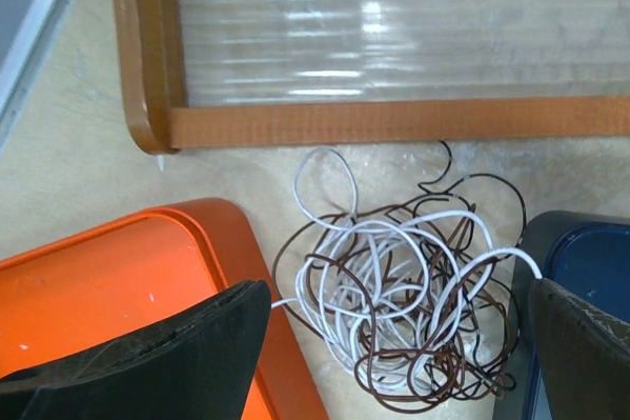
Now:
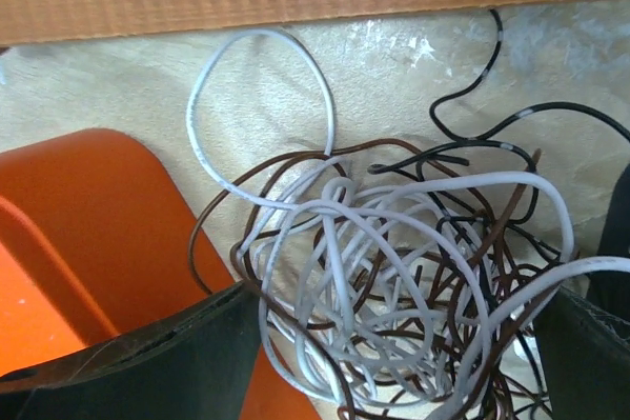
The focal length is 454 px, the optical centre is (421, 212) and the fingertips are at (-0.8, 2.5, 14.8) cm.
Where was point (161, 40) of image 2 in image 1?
[263, 149]
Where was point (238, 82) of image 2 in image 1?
[304, 174]
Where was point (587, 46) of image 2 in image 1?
[497, 161]
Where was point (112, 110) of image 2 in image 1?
[223, 187]
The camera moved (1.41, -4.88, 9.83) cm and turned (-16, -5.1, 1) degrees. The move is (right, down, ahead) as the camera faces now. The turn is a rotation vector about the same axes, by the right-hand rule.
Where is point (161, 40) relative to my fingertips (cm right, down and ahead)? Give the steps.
In image 1: (263, 149)
Lens distortion: small
With the camera's turn undone = (263, 149) rotated by (16, 5.1, -1) degrees = (294, 17)
Parallax in x = 294 − 161 = 133 px
Pixels from centre = 294 − 421 = -127 px
Depth = (focal length × move right − pixels from centre × move ahead) ÷ parallax = (454 × 1.41 − (-127) × 9.83) ÷ 133 = (640.14 − (-1248.41)) ÷ 133 = 1888.55 ÷ 133 = 14.2 cm
Right of the camera = (x − centre x) × depth ÷ focal length = (161 − 421) × 14.2 ÷ 454 = -8.1 cm
Down from the camera = (y − centre y) × depth ÷ focal length = (40 − 212) × 14.2 ÷ 454 = -5.4 cm
Offset = (right, down, depth) − fingertips = (-8.1, -5.4, 14.2) − (-0.8, 2.5, 14.8) = (-7.3, -7.9, -0.6) cm
Between the fingers? no
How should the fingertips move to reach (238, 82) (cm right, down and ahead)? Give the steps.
In image 1: (304, 174)
Lens distortion: small
With the camera's turn undone = (304, 174) rotated by (16, 5.1, -1) degrees = (339, 44)
Parallax in x = 339 − 238 = 101 px
Pixels from centre = 339 − 421 = -82 px
Depth = (focal length × move right − pixels from centre × move ahead) ÷ parallax = (454 × 1.41 − (-82) × 9.83) ÷ 101 = (640.14 − (-806.06)) ÷ 101 = 1446.2 ÷ 101 = 14.3 cm
Right of the camera = (x − centre x) × depth ÷ focal length = (238 − 421) × 14.3 ÷ 454 = -5.8 cm
Down from the camera = (y − centre y) × depth ÷ focal length = (82 − 212) × 14.3 ÷ 454 = -4.1 cm
Offset = (right, down, depth) − fingertips = (-5.8, -4.1, 14.3) − (-0.8, 2.5, 14.8) = (-5.0, -6.6, -0.5) cm
Between the fingers? no
